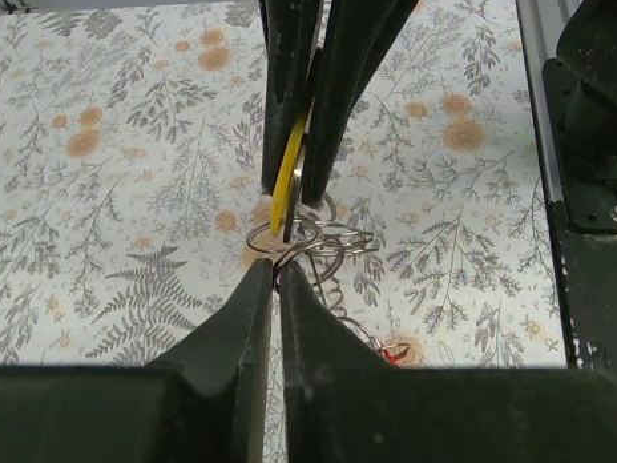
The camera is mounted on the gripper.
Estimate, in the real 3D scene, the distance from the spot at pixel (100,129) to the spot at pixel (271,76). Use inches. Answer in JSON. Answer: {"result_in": 20.4}
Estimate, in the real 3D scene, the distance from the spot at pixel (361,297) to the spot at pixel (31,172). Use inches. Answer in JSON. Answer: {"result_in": 15.2}
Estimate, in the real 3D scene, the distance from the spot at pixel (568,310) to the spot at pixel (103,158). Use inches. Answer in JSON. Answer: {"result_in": 18.2}
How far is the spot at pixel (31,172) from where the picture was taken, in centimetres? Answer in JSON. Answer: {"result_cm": 55.0}
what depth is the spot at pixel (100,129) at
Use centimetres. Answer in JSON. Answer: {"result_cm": 56.9}
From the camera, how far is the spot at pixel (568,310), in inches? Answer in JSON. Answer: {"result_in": 15.7}
